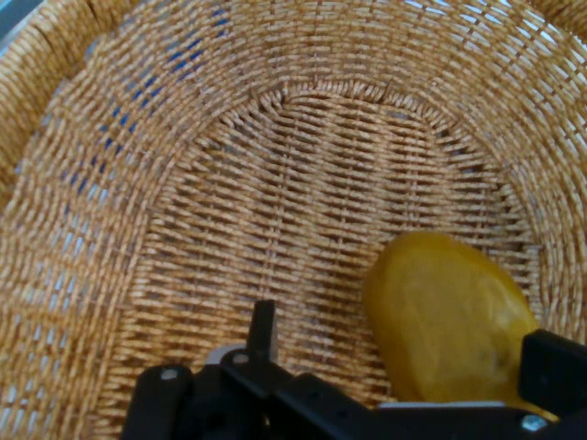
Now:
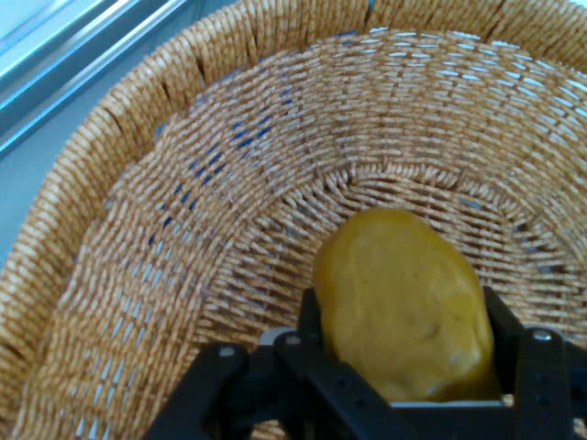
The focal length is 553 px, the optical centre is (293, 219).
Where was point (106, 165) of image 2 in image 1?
[39, 80]
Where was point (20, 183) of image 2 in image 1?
out of view
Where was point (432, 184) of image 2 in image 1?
[360, 98]
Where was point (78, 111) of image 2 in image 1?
hidden
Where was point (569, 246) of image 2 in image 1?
[487, 146]
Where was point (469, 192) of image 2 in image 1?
[395, 104]
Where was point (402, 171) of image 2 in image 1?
[332, 88]
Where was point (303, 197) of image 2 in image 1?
[239, 117]
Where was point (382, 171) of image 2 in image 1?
[312, 89]
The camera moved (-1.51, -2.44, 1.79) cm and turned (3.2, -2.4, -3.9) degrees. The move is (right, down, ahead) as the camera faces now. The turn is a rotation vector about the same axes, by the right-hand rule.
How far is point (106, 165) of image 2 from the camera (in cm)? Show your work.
Match in image 1: (39, 80)
Lens distortion: small
Corrected for the turn = (39, 80) rotated by (-3.2, 2.4, 3.9) degrees = (78, 99)
Shift in y = 99 − 165 = -66 px
Pixels from centre = 99 − 219 = -120 px
Depth = (focal length × move down − pixels from centre × move ahead) ÷ shift = (553 × (-2.44) − (-120) × 1.79) ÷ (-66) = (-1349.32 − (-214.8)) ÷ (-66) = -1134.52 ÷ (-66) = 17.2 cm
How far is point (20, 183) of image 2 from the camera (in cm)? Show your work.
Match in image 1: out of view, so can't triangulate
Depth ≈ 34.3 cm
